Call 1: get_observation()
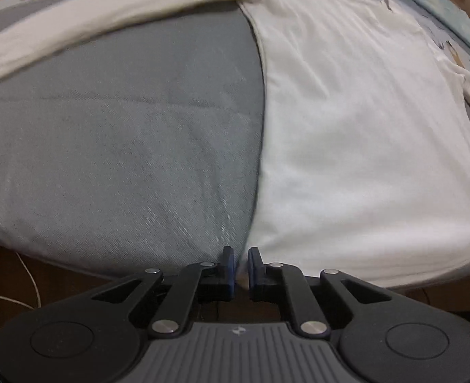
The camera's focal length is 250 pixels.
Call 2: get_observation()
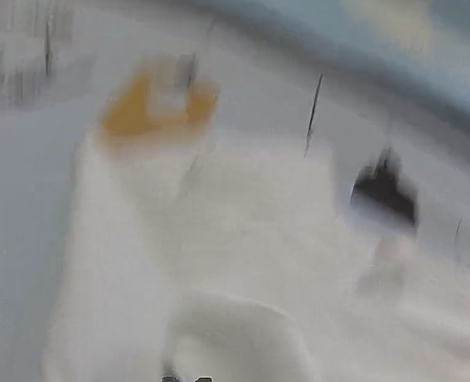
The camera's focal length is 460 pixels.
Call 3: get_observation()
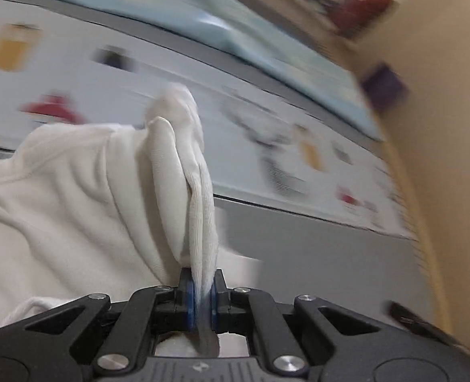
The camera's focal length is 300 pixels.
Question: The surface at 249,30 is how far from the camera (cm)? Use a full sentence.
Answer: The distance between the lens and the surface at 249,30 is 77.7 cm.

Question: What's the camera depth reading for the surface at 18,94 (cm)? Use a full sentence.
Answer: Along the camera's viewing axis, the surface at 18,94 is 29.2 cm out.

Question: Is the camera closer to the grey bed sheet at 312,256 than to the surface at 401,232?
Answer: yes

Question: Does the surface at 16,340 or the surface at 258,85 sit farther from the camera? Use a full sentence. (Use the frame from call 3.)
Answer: Looking at the surface at 16,340 and the surface at 258,85, the one further back is the surface at 258,85.

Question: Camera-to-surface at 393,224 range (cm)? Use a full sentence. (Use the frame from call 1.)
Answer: Looking through the camera, the surface at 393,224 is about 21.7 cm away.

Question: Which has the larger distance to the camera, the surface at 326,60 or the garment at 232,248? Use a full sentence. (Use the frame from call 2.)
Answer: Of the pair the surface at 326,60 and the garment at 232,248, the one farther out is the surface at 326,60.

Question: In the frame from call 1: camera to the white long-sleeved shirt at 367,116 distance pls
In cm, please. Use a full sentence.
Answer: The white long-sleeved shirt at 367,116 sits 25.5 cm from the camera.

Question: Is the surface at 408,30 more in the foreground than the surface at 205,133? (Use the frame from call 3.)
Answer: no

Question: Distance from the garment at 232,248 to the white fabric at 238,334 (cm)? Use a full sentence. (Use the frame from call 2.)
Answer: A straight line from the white fabric at 238,334 to the garment at 232,248 would be 4.8 cm long.

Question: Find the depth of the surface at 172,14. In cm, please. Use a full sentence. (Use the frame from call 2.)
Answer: The distance between the lens and the surface at 172,14 is 37.5 cm.

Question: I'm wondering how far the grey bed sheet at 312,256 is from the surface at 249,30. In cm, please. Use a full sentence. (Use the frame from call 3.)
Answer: As the crow flies, the surface at 249,30 to the grey bed sheet at 312,256 is 64.0 cm.

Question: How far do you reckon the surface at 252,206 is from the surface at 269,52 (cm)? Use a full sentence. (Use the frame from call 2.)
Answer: The direct distance between the surface at 252,206 and the surface at 269,52 works out to 18.8 cm.

